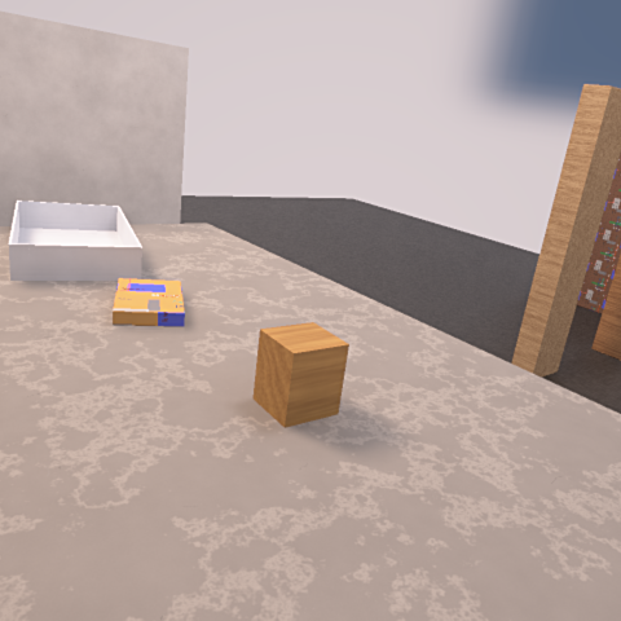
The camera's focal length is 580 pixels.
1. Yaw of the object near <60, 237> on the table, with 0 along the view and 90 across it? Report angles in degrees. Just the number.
26
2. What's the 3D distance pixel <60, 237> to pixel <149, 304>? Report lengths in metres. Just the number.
0.33
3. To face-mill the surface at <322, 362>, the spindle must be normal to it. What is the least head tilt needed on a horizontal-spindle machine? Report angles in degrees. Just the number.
0
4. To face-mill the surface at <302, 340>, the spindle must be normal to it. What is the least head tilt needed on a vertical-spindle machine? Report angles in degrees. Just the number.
0
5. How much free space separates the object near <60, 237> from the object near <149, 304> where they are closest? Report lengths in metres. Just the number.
0.04
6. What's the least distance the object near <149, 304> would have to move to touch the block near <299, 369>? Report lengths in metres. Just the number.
0.16
